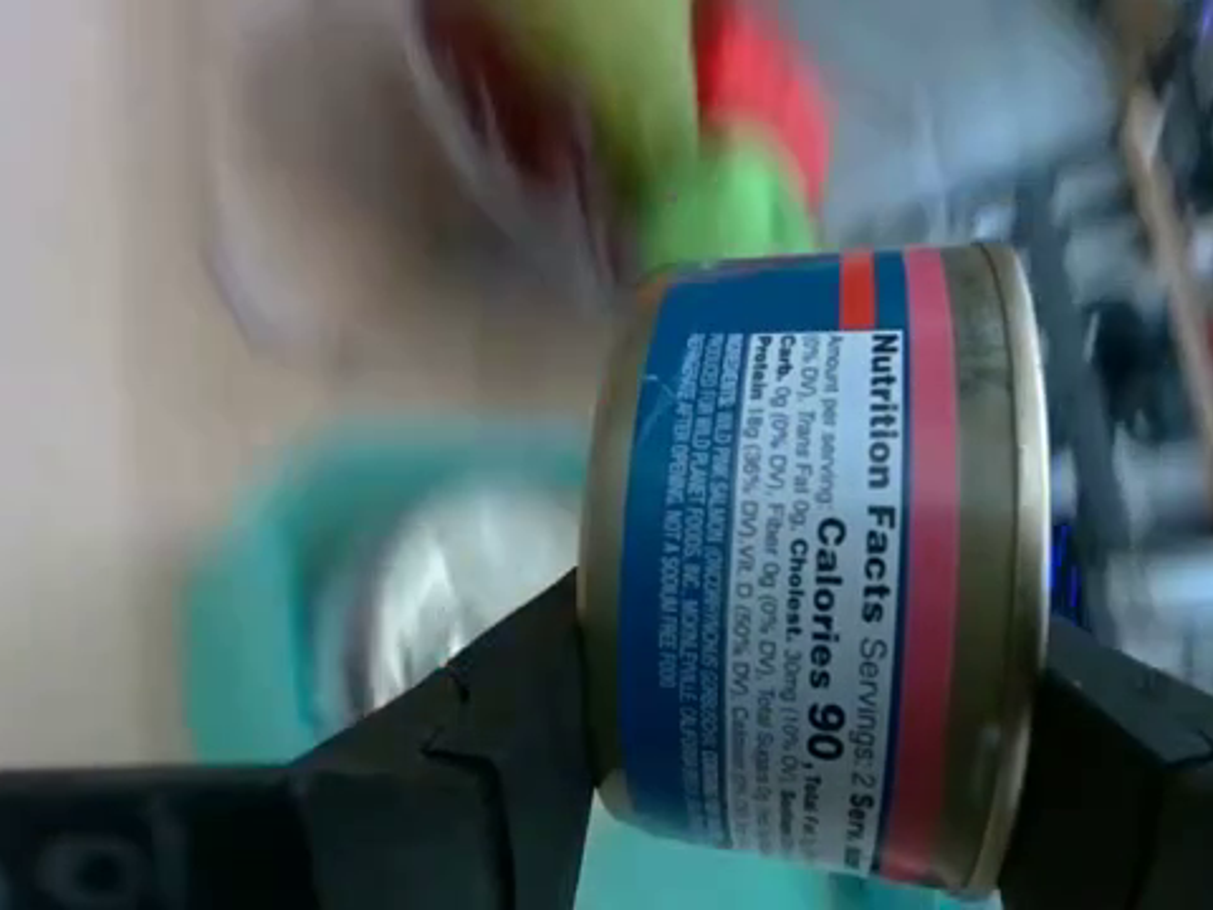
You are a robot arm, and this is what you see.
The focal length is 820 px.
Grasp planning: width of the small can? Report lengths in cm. 4.4
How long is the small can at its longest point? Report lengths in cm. 6.7
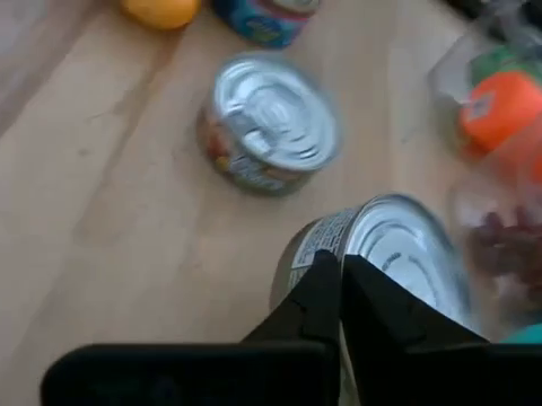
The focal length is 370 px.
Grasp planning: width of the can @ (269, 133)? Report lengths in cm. 7.4
